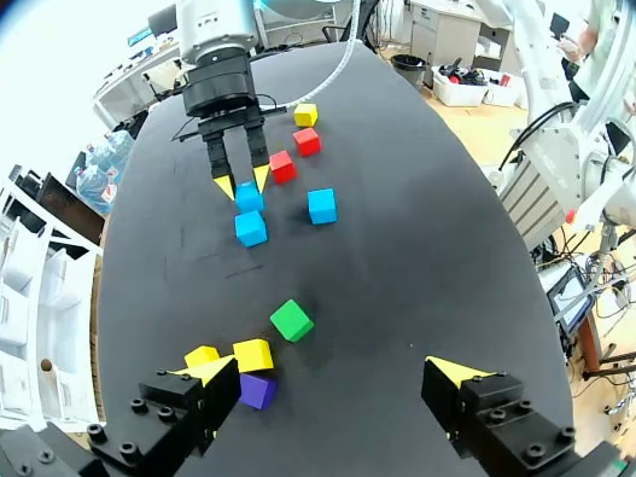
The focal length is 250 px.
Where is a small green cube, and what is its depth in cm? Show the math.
Position in the image: (292, 323)
Endpoints: (280, 308), (303, 335)
Size in the image = √((303 − 280)² + (335 − 308)²) = 35 px
True size ≈ 3.5 cm
Distance from the camera = focal length × true size ÷ size in the image = 250 × 3.5 ÷ 35 = 25.0 cm
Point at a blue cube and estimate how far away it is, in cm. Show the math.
Position in the image: (322, 208)
Endpoints: (320, 189), (324, 223)
Size in the image = √((324 − 320)² + (223 − 189)²) = 34 px
True size ≈ 4.1 cm
Distance from the camera = focal length × true size ÷ size in the image = 250 × 4.1 ÷ 34 = 30.1 cm
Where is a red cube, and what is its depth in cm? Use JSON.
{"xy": [309, 141], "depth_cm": 33.6}
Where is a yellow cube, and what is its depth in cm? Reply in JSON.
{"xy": [307, 111], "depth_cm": 36.0}
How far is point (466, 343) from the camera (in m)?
0.24
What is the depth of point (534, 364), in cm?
21.9
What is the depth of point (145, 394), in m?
0.06
